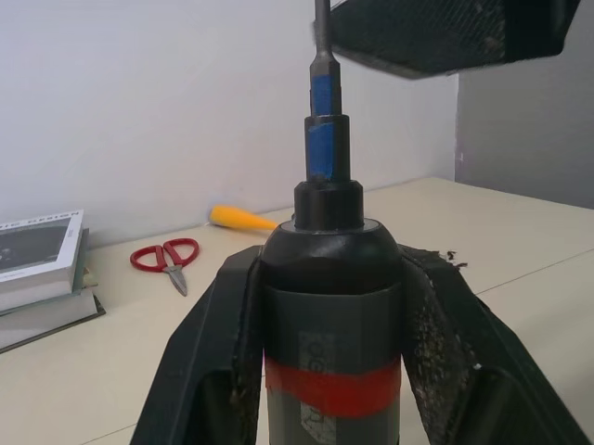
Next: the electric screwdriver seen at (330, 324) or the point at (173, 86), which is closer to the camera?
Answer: The electric screwdriver seen at (330, 324).
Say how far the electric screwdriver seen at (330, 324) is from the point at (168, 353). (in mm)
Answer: 33 millimeters.
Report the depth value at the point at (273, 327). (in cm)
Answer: 8.4 centimeters.
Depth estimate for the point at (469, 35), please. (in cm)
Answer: 8.7 centimeters.
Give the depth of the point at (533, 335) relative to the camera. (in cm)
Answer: 27.2 centimeters.
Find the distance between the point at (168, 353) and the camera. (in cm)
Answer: 6.5 centimeters.
